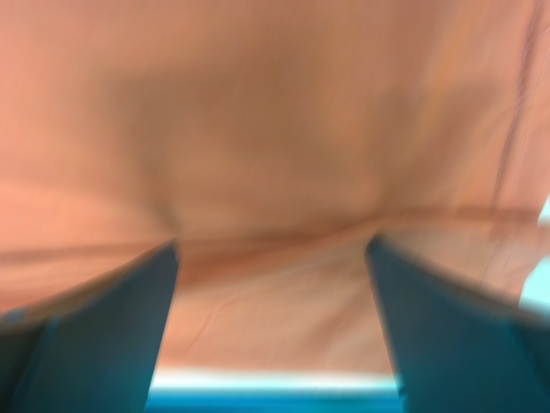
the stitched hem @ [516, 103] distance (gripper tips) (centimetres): 10.4
